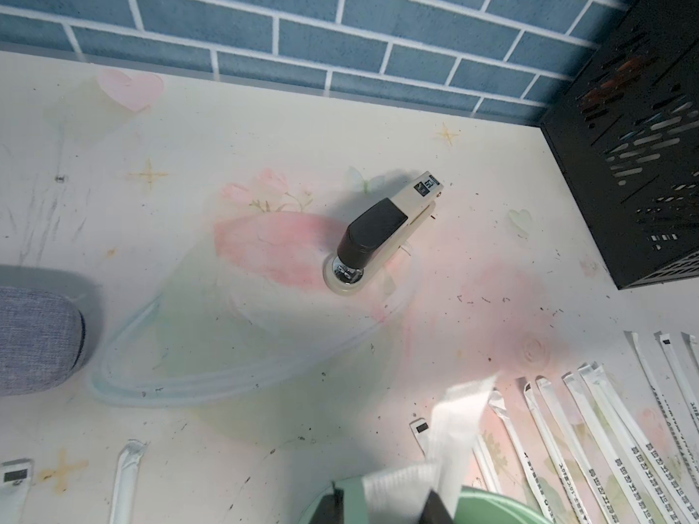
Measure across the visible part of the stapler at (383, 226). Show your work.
True span ≈ 14.5 cm
Edges: (328, 286), (431, 175)
Apparent span = √((431 − 328)² + (286 − 175)²) = 151 px
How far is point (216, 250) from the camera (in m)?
0.273
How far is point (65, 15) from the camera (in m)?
0.295
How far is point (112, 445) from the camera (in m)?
0.209
